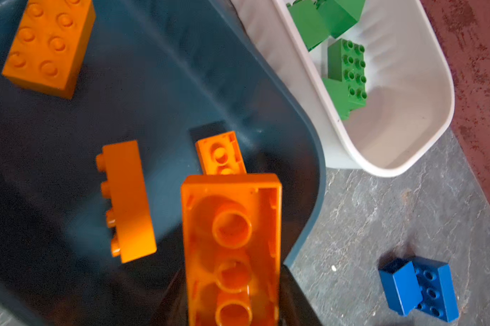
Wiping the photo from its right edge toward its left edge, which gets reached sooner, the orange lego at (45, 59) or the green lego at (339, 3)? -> The green lego.
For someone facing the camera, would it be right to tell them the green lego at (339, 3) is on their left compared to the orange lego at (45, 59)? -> Yes.
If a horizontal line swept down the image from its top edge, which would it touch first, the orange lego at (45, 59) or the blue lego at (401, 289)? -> The orange lego.
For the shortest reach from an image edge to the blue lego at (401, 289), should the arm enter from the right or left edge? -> Right.
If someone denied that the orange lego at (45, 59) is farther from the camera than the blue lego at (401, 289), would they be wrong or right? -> Right.
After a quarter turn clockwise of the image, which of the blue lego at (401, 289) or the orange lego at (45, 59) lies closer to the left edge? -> The blue lego.
